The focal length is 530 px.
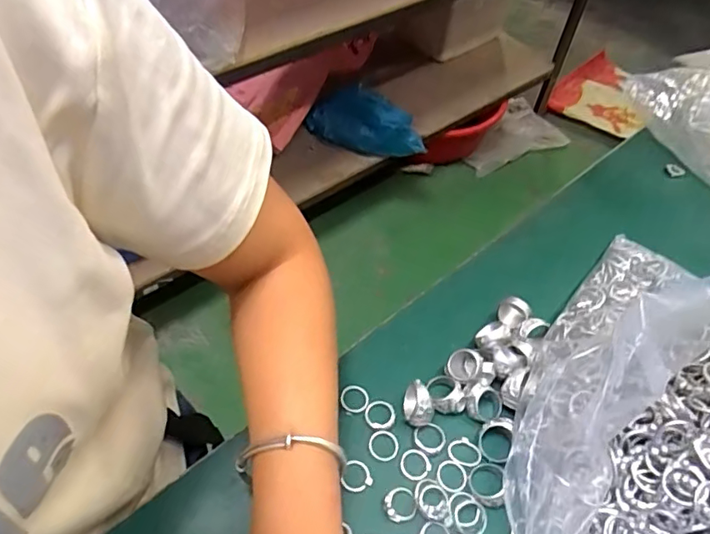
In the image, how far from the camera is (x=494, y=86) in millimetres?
1436

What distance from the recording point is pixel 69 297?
211mm

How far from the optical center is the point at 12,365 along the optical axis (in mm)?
191

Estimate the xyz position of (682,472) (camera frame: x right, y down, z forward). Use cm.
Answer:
(17.2, 10.8, 28.6)

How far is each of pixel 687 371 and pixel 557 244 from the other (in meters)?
0.176

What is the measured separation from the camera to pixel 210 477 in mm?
339

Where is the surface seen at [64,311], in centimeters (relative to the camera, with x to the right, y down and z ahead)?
(-11.7, 1.8, 21.2)

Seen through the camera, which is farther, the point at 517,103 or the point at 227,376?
the point at 517,103

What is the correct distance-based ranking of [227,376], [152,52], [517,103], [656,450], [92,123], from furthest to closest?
[517,103] → [227,376] → [656,450] → [152,52] → [92,123]

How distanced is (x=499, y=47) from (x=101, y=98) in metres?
1.481

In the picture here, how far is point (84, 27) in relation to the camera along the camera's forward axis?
18.3 centimetres

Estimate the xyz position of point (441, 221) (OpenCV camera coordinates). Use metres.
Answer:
(0.221, -0.117, 1.368)

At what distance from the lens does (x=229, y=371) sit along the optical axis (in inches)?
46.84

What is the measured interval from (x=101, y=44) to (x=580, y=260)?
1.345ft

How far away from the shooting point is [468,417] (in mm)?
382

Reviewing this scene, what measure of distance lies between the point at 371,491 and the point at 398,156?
3.218 feet

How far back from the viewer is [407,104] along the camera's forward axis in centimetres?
150.4

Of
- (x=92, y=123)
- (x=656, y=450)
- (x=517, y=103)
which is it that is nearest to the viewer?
(x=92, y=123)

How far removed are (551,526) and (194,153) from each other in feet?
0.950

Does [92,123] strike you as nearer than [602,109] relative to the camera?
Yes

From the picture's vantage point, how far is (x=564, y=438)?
1.093 feet

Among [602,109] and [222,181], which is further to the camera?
[602,109]

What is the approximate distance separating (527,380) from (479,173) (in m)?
1.192
